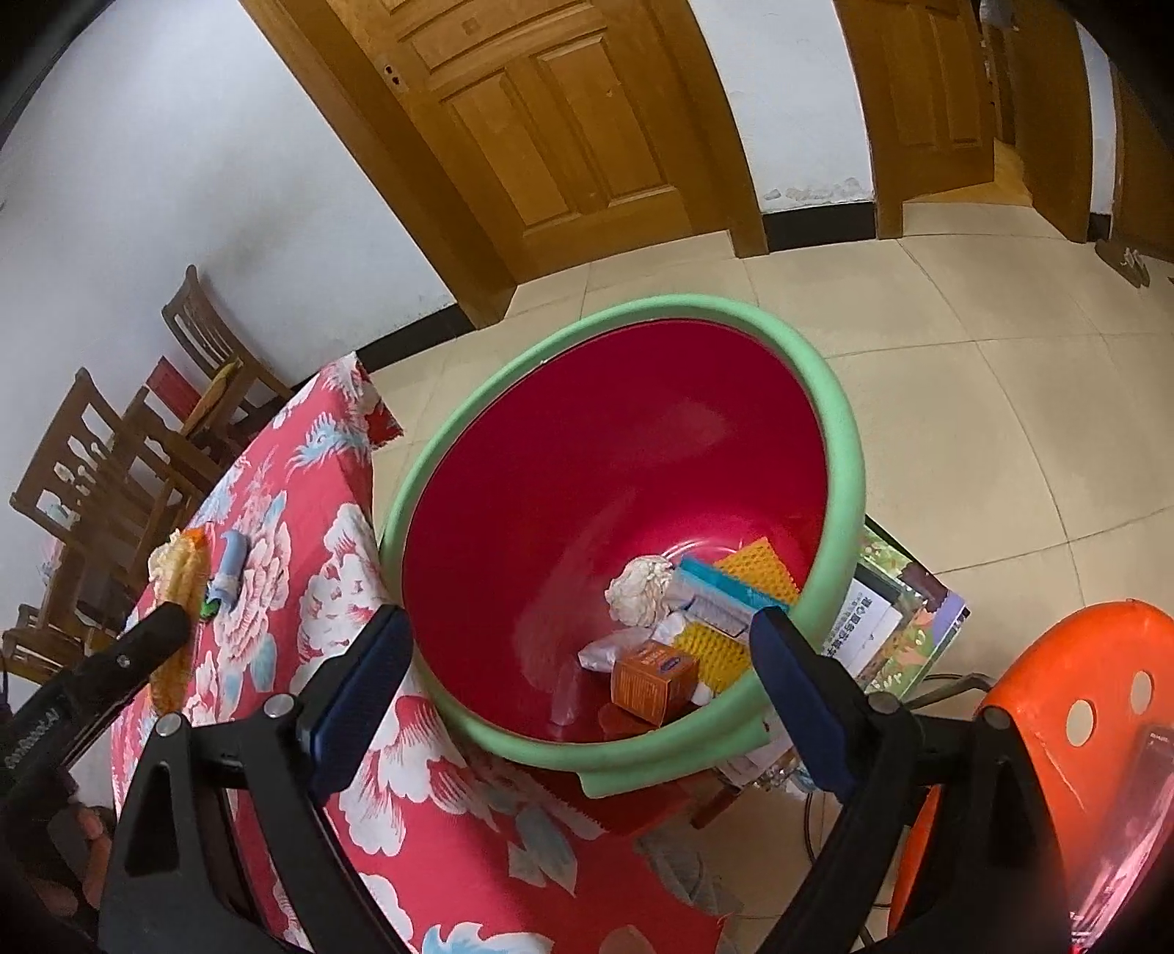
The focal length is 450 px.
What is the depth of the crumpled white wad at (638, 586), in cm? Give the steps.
Real size: about 6.5 cm
Endpoints: (636, 626), (641, 556)
Size in pixels = sqrt((641 - 636)^2 + (626 - 556)^2) = 70 px
Depth = focal length * real size / size in pixels = 450 * 6.5 / 70 = 41.8 cm
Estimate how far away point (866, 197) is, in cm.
86.9
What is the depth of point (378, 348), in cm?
157.4
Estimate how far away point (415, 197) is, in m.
1.067
